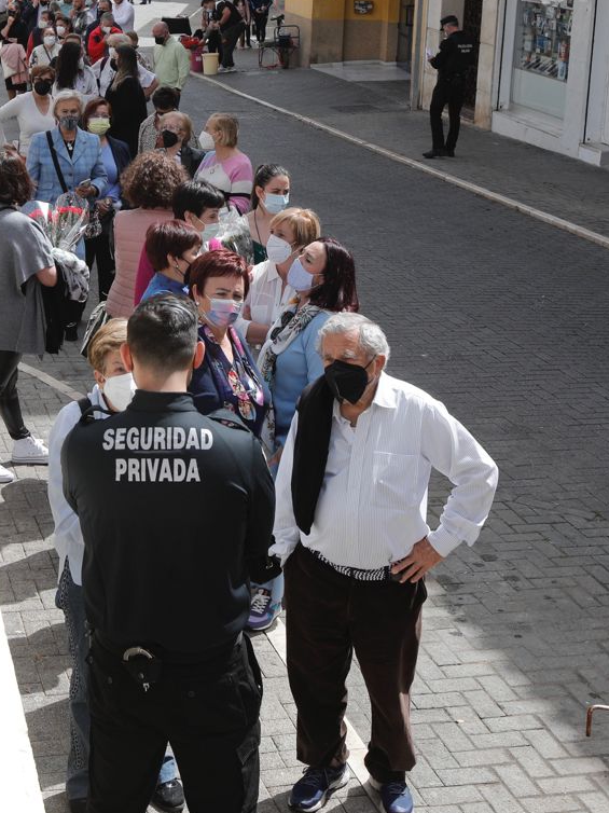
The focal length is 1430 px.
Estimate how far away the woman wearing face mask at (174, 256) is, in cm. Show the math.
Edge pixels: (174, 220), (174, 296)
True size ≈ 32.7 cm
Apparent size = 296 - 220 = 76 px
Distance from the camera = focal length * true size / apparent size = 1430 * 32.7 / 76 = 615.3 cm
